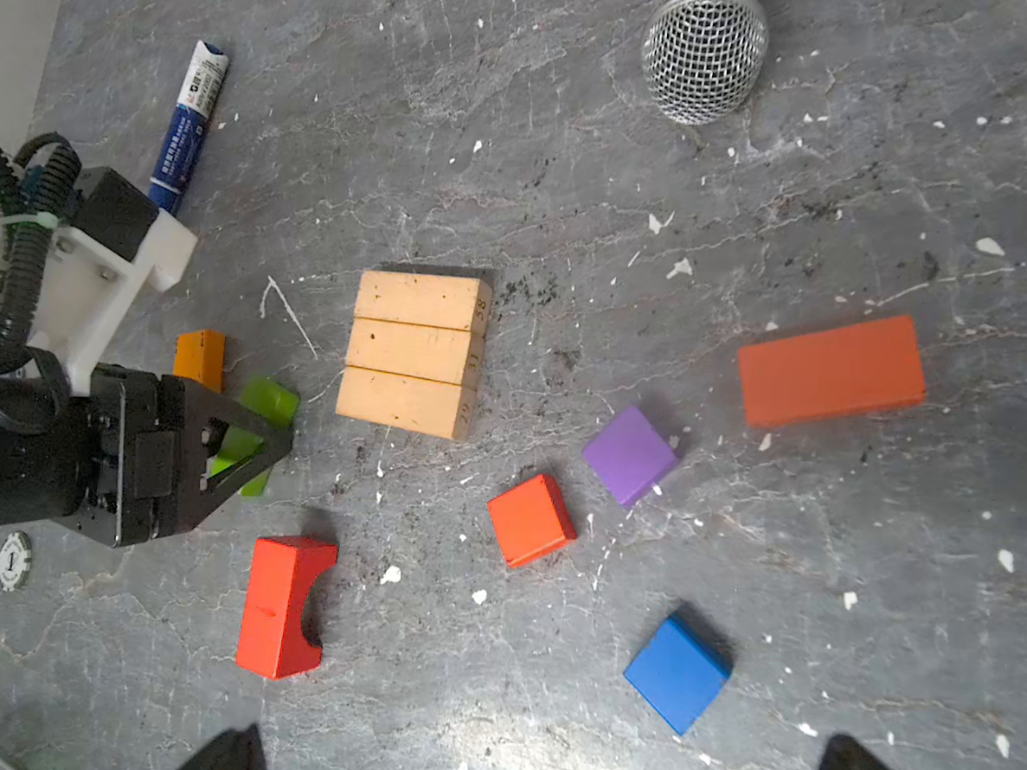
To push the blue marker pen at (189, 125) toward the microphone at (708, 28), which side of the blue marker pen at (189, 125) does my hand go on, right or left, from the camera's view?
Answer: Left.
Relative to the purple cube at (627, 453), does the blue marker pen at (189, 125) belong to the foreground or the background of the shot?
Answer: The background.
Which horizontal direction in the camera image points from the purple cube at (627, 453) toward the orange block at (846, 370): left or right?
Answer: Right.
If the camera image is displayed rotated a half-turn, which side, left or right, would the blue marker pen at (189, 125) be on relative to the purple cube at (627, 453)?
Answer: Right.
